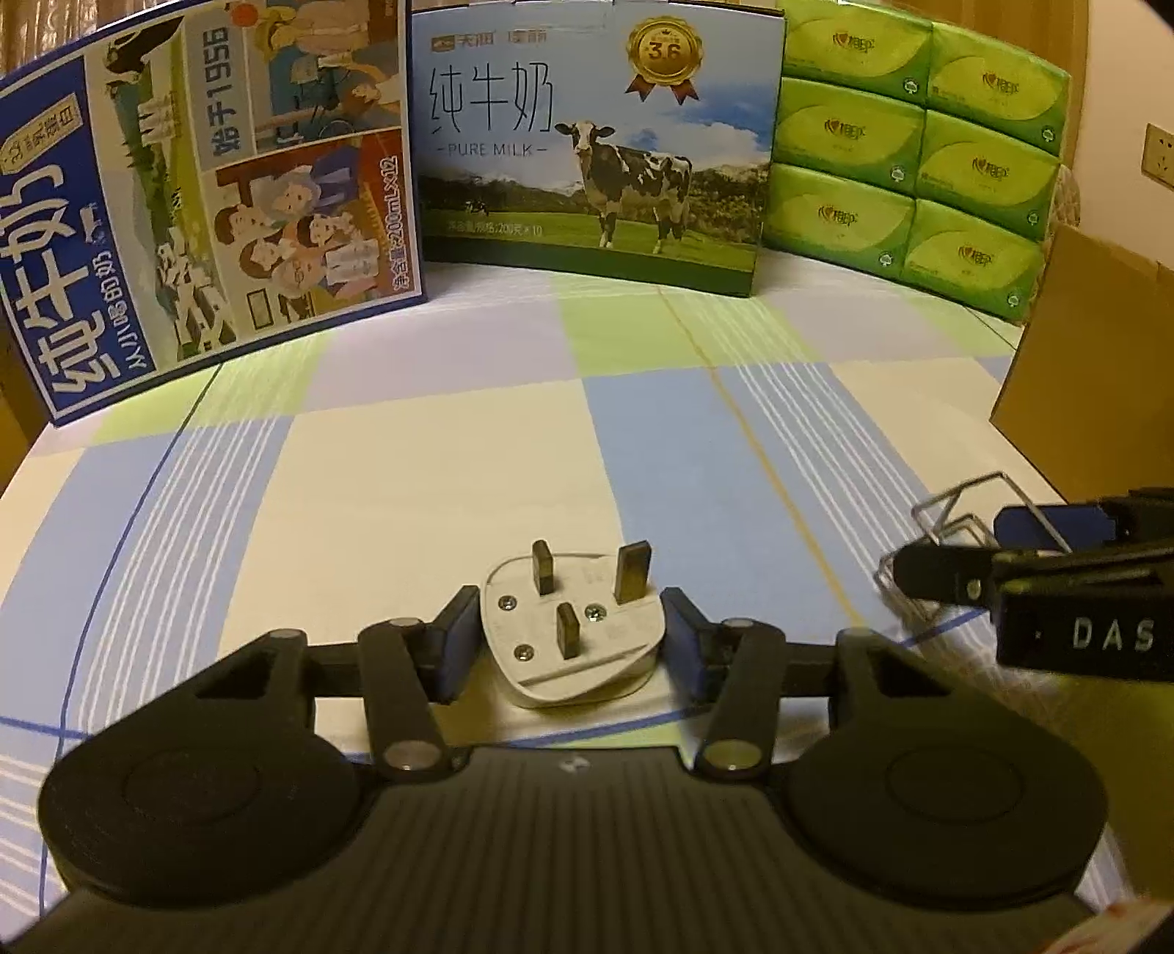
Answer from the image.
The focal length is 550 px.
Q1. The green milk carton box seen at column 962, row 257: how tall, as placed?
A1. 75 millimeters.

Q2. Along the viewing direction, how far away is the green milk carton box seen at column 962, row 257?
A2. 358 millimeters.

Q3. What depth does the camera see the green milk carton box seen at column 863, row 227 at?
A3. 388 millimeters.

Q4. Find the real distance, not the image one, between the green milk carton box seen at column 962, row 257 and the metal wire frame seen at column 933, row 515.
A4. 309 millimeters.

